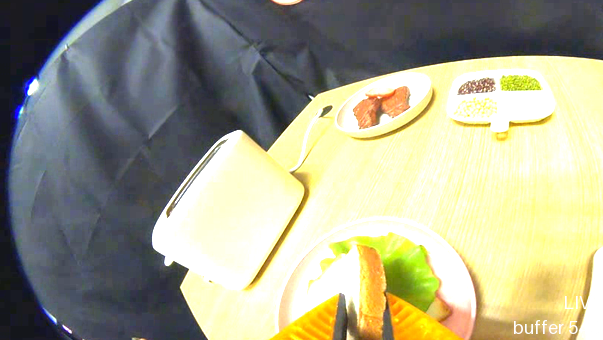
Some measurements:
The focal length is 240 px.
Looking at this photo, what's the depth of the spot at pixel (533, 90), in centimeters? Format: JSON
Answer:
{"value_cm": 21.6}
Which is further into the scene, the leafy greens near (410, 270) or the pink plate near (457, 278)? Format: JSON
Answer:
{"value": "leafy greens"}
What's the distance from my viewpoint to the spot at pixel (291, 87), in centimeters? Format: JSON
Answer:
{"value_cm": 108.7}
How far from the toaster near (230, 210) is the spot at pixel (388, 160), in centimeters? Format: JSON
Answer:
{"value_cm": 23.4}
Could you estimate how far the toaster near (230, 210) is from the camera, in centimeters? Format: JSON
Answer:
{"value_cm": 31.4}
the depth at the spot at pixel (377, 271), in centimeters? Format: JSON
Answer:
{"value_cm": 12.0}
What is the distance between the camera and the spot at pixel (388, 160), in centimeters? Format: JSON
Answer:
{"value_cm": 33.8}
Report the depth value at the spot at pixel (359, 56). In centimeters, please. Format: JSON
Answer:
{"value_cm": 76.5}
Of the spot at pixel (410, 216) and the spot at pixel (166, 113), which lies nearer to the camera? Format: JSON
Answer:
{"value": "spot at pixel (410, 216)"}
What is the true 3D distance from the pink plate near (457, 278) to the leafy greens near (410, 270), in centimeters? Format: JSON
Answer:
{"value_cm": 4.2}
